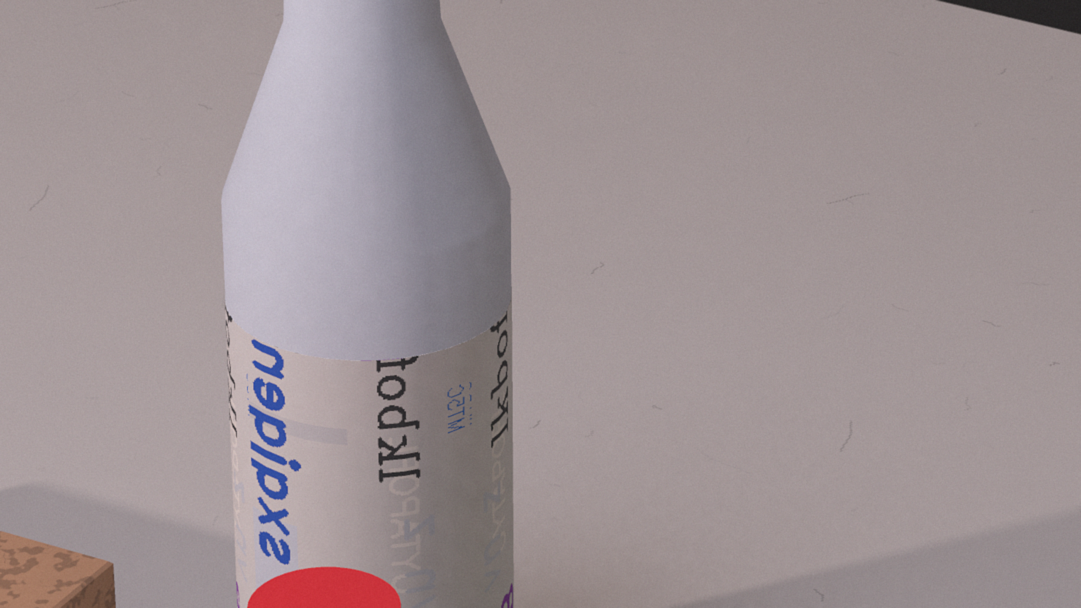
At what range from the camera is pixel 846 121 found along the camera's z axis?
1247 millimetres

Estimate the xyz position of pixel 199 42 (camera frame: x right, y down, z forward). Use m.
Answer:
(-0.103, -0.079, 1.299)

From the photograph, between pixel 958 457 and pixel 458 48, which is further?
pixel 458 48

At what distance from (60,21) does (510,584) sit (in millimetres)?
440

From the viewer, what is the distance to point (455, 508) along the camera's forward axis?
89.3 cm

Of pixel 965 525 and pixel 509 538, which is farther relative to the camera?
pixel 965 525

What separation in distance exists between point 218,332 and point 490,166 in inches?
10.49

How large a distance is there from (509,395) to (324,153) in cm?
7.5

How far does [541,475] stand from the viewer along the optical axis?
41.78 inches

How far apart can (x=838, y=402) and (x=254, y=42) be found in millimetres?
281

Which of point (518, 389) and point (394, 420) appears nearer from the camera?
point (394, 420)

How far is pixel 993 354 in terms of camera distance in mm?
1118

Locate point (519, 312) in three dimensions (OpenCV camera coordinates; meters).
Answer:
(-0.006, 0.002, 1.140)

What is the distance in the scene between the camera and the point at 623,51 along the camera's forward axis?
4.239ft

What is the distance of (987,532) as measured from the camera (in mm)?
1036

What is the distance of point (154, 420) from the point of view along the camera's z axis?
42.79 inches

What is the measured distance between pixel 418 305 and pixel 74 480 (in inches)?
8.55

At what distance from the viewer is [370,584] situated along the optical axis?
0.84 m

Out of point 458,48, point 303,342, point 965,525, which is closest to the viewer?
point 303,342

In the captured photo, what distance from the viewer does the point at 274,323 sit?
874mm

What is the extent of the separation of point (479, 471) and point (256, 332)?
56 mm

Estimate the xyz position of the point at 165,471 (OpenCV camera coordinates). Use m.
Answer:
(-0.093, 0.042, 1.063)

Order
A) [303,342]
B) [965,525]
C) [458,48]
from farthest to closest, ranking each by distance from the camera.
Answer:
[458,48] → [965,525] → [303,342]
